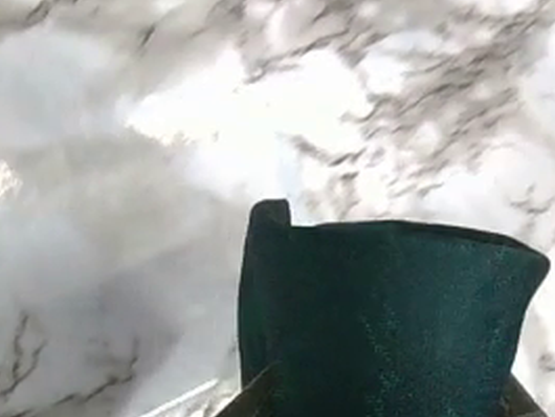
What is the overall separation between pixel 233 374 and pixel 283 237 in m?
0.16

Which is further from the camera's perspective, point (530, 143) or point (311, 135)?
point (530, 143)

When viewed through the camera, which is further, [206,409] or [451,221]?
[451,221]

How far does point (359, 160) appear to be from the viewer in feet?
1.00

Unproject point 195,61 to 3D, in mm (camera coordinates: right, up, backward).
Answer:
(-25, 46, -274)

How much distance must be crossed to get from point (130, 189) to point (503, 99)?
17.9 centimetres

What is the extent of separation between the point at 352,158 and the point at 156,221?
0.268 feet

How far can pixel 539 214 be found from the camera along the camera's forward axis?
0.36 m

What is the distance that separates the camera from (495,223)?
34.2cm

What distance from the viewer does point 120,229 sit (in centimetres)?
25.2

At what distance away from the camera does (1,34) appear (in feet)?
0.79

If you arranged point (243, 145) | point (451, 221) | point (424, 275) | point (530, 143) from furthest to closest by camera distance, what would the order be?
point (530, 143) > point (451, 221) > point (243, 145) > point (424, 275)

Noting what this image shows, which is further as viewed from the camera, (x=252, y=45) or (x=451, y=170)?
(x=451, y=170)

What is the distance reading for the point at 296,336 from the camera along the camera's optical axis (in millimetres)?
109

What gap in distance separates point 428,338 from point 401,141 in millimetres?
223

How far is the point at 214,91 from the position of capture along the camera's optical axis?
10.86 inches

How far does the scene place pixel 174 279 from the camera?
0.850ft

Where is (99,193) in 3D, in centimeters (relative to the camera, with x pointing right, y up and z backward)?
(-5.0, 0.4, -25.0)

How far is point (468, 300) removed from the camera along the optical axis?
0.336 ft

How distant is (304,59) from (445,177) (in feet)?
0.25

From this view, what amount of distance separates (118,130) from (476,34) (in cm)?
17.1

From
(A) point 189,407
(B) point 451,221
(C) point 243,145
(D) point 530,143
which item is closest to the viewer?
(A) point 189,407

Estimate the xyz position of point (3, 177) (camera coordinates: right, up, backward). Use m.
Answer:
(-0.072, 0.008, -0.236)
